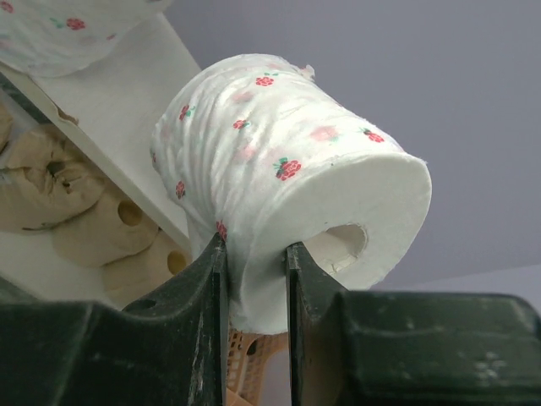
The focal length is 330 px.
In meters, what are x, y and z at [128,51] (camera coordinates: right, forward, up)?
(-0.135, 0.301, 0.136)

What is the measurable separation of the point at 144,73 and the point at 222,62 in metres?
0.171

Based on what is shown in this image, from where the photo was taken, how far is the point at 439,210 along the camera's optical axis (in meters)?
0.621

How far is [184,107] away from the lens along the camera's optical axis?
16.5 centimetres

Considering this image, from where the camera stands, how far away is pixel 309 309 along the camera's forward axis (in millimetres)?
72

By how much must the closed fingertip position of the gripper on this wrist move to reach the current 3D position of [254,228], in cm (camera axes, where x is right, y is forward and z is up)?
(-0.5, -3.2, 0.7)

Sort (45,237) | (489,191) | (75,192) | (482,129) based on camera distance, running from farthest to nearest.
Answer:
(489,191), (482,129), (45,237), (75,192)

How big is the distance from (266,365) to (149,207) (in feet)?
2.076

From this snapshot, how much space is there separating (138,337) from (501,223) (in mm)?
723

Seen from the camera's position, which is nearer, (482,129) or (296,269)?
(296,269)

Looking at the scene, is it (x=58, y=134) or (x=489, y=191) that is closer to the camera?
(x=58, y=134)

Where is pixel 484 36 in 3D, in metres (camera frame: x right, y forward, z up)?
(0.273, 0.432, 0.215)

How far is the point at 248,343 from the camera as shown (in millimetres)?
746

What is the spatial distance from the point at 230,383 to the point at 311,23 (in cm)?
71.2

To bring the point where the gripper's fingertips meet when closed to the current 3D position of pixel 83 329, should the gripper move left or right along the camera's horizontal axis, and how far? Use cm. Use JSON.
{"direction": "left", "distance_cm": 1.6}

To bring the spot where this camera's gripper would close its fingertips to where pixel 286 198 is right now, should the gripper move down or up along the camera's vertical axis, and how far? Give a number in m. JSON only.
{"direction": "up", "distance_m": 0.018}

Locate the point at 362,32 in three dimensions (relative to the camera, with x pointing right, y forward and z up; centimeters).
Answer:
(11.7, 45.1, 22.9)

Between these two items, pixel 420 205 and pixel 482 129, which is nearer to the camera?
pixel 420 205

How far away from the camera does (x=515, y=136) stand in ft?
1.669

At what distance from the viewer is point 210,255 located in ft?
0.367

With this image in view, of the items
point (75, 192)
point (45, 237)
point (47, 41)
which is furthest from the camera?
point (45, 237)

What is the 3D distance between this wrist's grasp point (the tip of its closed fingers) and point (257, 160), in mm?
39

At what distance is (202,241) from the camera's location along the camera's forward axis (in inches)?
6.23

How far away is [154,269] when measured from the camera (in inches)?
18.59

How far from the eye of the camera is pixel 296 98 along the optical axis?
0.149 m

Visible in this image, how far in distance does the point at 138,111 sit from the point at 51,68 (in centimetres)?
8.0

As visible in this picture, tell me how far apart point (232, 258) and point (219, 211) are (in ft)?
0.096
